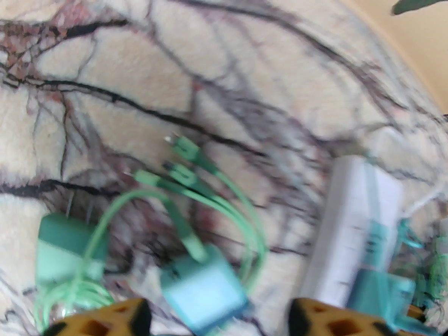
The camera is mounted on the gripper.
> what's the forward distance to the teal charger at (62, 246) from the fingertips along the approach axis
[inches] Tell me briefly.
About 1.0 inches, forward only.
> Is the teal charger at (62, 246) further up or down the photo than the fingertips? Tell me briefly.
In the photo, the teal charger at (62, 246) appears further up.
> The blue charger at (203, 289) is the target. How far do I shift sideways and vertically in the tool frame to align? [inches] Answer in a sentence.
In the end effector's frame, pointing the fingers straight at the blue charger at (203, 289) calls for a shift of 0.1 inches left and 1.0 inches down.
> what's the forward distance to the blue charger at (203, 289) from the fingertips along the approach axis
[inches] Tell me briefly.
About 1.1 inches, forward only.
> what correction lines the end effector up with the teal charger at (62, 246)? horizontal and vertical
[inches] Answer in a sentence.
3.0 inches left and 0.2 inches up should do it.
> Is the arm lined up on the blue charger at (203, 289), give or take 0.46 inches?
No.
